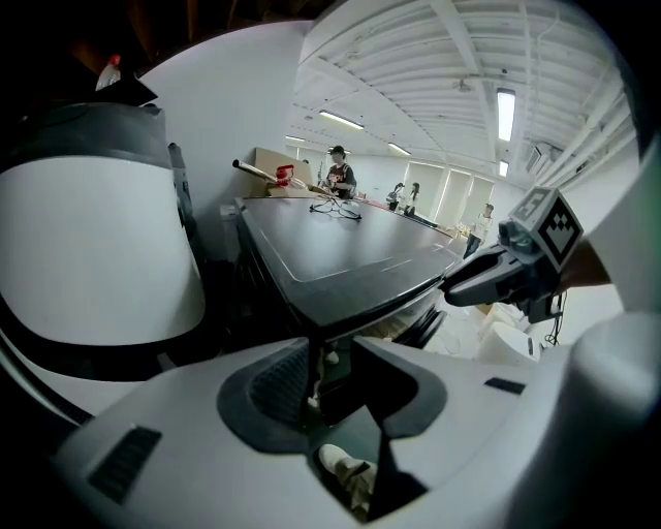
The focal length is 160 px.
[request] Work out how far point (202, 219) is from the camera's viewpoint. Answer in metres.
[reply] 1.09 metres.
[request] Estimate how far point (435, 348) lies from point (203, 162) in the physical scene. Answer in metres.
[reply] 2.60 metres.
[request] Depth of point (435, 348) from the viewer (metres)?
[reply] 1.24 metres.
[request] Which of point (433, 151) or point (203, 162) is the shorter distance from the camera?
[reply] Point (203, 162).
[request] please estimate depth for point (320, 278)
Answer in metres.
[reply] 0.15 metres.
